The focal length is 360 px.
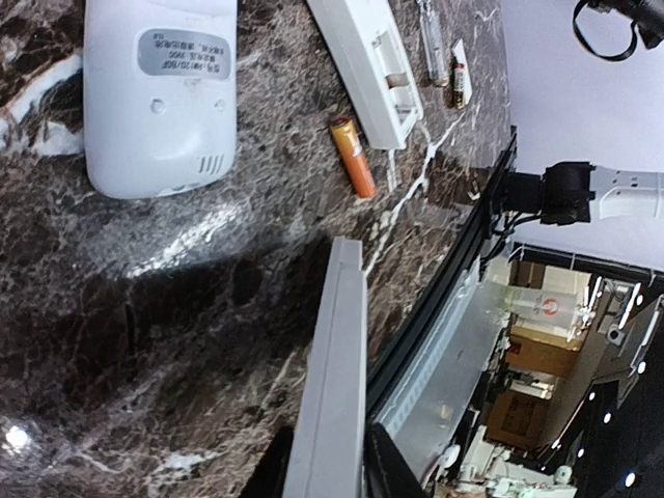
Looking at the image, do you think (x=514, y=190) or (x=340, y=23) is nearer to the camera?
(x=340, y=23)

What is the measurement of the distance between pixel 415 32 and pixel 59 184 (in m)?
0.232

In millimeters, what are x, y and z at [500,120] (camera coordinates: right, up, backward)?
(271, 198, -474)

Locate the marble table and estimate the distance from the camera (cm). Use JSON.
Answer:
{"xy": [125, 342], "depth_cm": 9.6}

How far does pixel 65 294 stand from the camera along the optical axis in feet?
0.258

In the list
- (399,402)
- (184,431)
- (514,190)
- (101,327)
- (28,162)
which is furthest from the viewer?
(514,190)

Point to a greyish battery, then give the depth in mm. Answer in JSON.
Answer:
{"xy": [433, 42], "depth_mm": 220}

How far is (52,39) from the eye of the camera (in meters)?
0.061

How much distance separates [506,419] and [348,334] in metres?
5.581

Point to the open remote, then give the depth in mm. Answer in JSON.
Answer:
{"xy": [365, 61], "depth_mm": 138}

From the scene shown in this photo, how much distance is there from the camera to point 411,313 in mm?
280

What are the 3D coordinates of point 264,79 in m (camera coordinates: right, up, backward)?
(-0.022, 0.063, -0.121)

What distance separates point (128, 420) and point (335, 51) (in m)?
0.166

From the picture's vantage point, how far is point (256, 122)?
0.123 metres

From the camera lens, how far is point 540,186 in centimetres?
44.7

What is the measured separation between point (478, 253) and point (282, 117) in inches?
15.55

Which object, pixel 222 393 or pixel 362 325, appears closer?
pixel 362 325

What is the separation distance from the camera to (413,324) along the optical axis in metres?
0.291

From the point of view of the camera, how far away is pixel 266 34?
11.6cm

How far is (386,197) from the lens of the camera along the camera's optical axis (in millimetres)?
211

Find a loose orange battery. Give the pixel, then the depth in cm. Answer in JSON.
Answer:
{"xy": [355, 158], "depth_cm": 16.2}

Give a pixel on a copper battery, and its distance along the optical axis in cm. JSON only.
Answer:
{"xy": [458, 85], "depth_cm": 27.8}

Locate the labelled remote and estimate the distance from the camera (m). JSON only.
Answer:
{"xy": [161, 93], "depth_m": 0.072}
